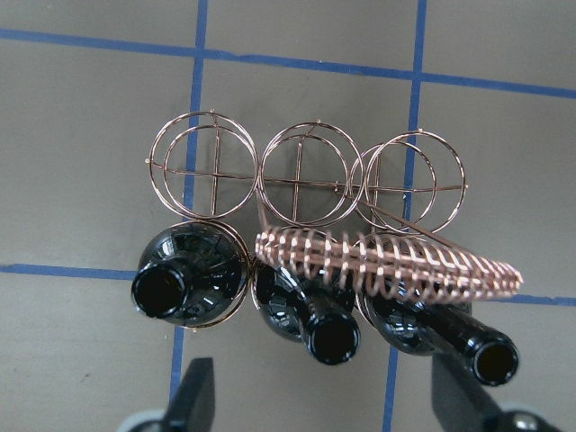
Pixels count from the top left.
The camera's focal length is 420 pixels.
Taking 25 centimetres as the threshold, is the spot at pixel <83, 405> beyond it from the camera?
yes

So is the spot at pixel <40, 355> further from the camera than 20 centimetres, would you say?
yes

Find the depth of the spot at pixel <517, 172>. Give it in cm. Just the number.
46.7

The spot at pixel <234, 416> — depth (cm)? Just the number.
45.0

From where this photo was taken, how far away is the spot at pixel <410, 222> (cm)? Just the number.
44.0

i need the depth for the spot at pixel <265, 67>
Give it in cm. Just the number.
44.0

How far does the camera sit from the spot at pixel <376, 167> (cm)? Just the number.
45.0

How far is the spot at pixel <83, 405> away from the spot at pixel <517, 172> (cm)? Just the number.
53.6

